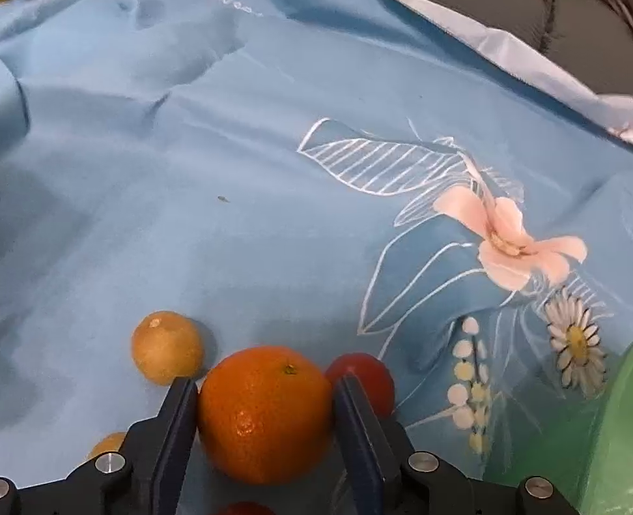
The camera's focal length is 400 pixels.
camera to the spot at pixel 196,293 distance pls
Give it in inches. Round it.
7 inches.
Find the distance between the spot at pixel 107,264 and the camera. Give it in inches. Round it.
6 inches.
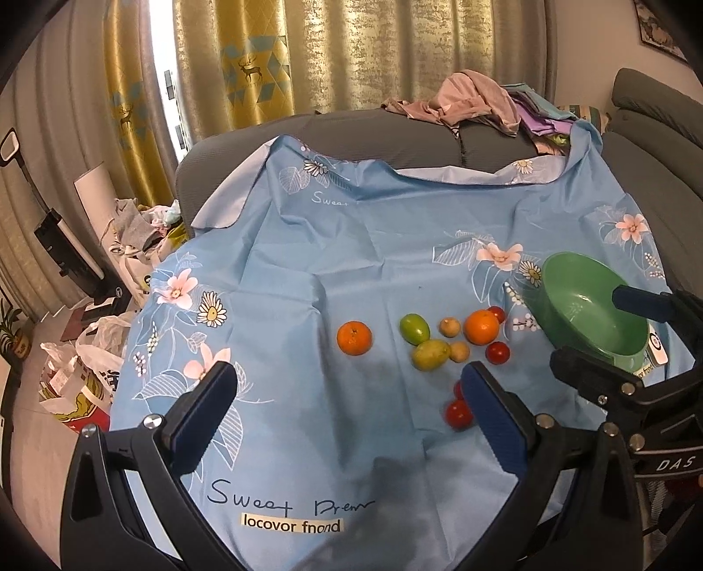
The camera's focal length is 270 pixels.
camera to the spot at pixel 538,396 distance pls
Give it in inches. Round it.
9 inches.
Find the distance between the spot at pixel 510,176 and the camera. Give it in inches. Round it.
23 inches.
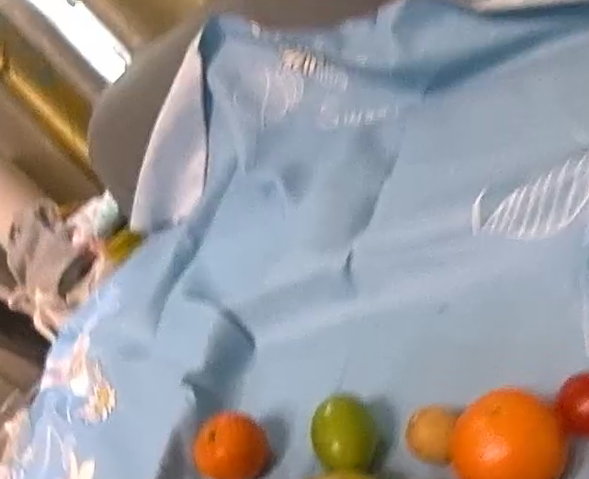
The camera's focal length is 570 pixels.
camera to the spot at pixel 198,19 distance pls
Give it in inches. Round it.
27 inches.
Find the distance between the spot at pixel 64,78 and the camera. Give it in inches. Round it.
43 inches.
